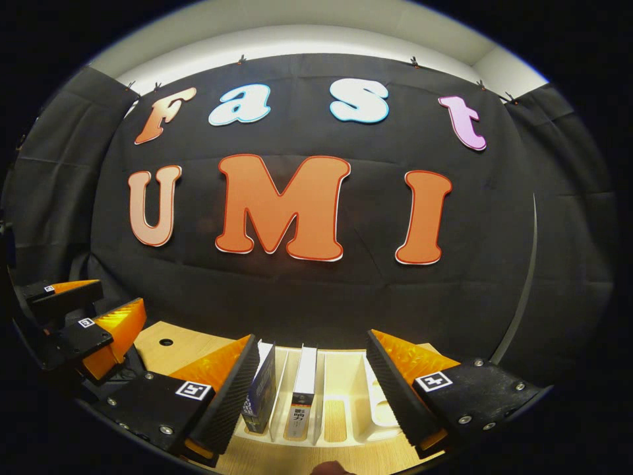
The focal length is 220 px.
distance the spot at pixel [312, 293] and the spot at pixel [292, 103]
a. 664 mm
b. 1416 mm
Answer: a
What depth does the camera see the spot at pixel [437, 315] at?
a. 187 mm
b. 607 mm
c. 337 mm
Answer: b
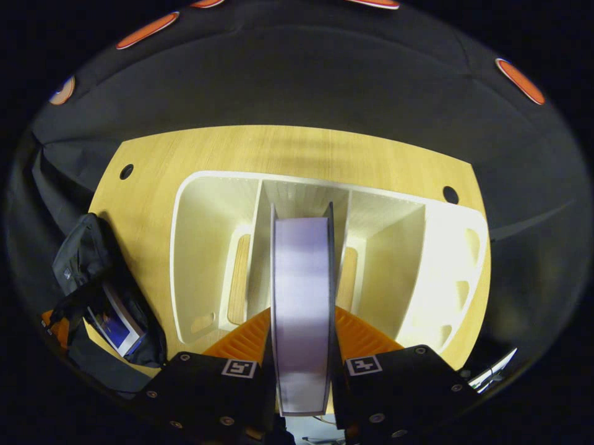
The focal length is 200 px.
distance the spot at pixel [222, 235] and the spot at pixel [177, 117]
a. 329 mm
b. 191 mm
Answer: a
What depth does the camera see the spot at pixel [258, 329] at?
a. 28 mm
b. 102 mm
c. 54 mm
d. 196 mm
Answer: b
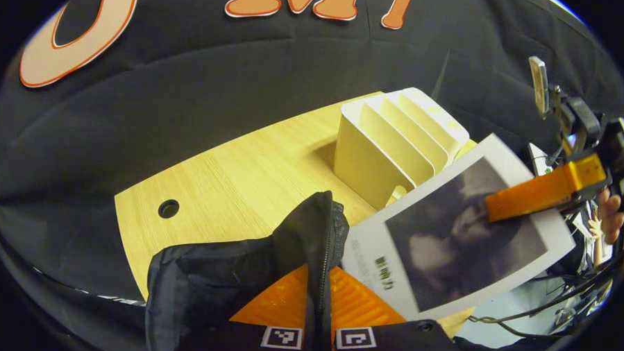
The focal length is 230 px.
distance the spot at pixel [216, 330] and the spot at pixel [261, 30]
a. 338 mm
b. 552 mm
c. 902 mm
d. 1473 mm
Answer: b
What depth does the camera see the spot at pixel [173, 140] at?
a. 188 mm
b. 303 mm
c. 488 mm
Answer: c
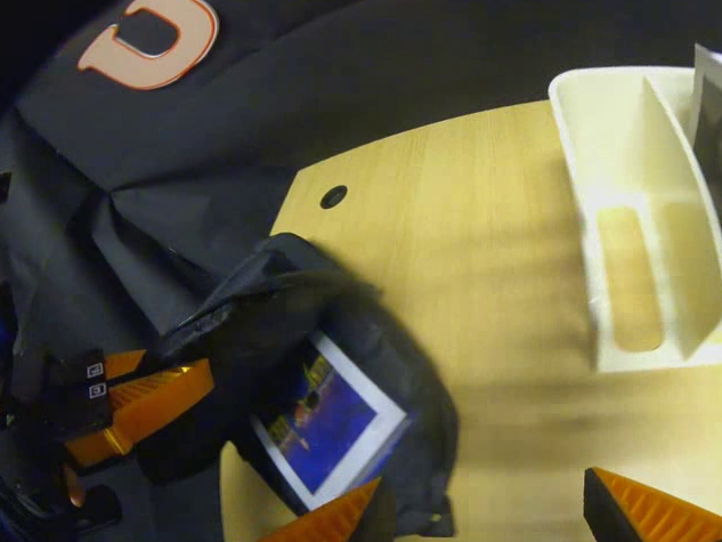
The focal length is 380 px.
distance the spot at pixel [481, 467] and the spot at pixel [433, 317]
a. 187 mm
b. 94 mm
Answer: a
What depth does the camera see the spot at pixel [281, 224] at?
a. 369 mm
b. 683 mm
c. 200 mm
d. 108 mm
Answer: b
